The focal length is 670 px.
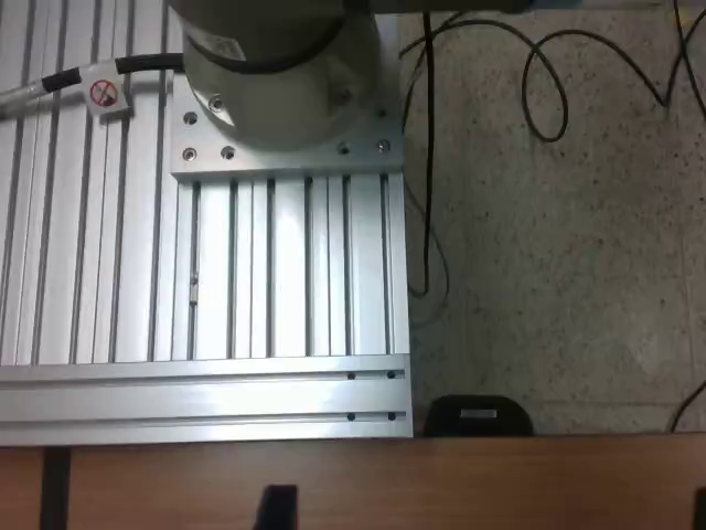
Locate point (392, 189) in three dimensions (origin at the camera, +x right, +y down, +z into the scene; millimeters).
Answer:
(31, -60, 523)

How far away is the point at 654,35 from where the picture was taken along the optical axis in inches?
54.04

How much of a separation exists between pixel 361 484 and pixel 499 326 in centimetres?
77.3

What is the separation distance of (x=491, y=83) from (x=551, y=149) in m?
0.18

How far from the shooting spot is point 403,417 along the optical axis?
0.48 meters

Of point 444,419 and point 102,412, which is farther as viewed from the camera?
point 444,419

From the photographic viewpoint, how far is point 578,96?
1355mm

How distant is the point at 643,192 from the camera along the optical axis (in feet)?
4.26

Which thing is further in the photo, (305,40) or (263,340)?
(263,340)

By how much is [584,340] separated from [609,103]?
0.48 metres

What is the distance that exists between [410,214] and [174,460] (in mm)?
859

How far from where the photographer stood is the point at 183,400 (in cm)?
49.6

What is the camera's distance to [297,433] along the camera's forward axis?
488mm

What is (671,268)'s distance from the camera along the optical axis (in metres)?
1.26

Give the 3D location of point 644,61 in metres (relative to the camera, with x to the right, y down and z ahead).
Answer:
(0.585, -0.411, 1.362)

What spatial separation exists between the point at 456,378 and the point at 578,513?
0.72 meters

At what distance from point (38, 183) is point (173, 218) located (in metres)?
0.12

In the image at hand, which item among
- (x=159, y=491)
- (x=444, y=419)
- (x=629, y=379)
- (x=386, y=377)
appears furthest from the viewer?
(x=629, y=379)

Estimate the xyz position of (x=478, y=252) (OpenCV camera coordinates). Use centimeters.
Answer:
(24.3, -2.8, 129.5)

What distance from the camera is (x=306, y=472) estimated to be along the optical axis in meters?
0.54

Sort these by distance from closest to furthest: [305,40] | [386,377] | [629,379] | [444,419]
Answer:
[305,40], [386,377], [444,419], [629,379]

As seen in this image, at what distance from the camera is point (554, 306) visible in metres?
1.26

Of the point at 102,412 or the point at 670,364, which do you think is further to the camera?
the point at 670,364
